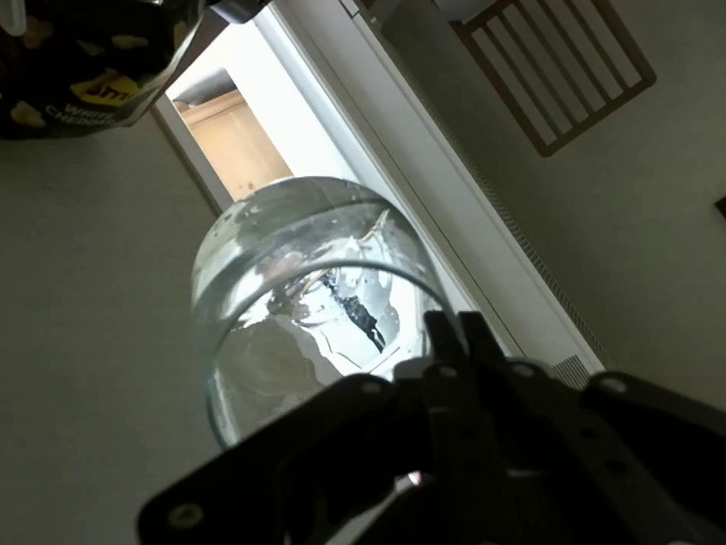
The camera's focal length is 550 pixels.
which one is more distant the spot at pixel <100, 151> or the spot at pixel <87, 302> spot at pixel <100, 151>
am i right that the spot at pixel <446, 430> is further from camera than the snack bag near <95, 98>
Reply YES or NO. NO.
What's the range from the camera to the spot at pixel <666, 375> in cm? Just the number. 169.7
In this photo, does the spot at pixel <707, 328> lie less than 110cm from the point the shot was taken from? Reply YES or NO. NO.
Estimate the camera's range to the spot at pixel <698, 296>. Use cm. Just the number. 162.8
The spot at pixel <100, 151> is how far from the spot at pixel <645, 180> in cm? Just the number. 157.5
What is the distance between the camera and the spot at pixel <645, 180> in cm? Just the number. 162.4
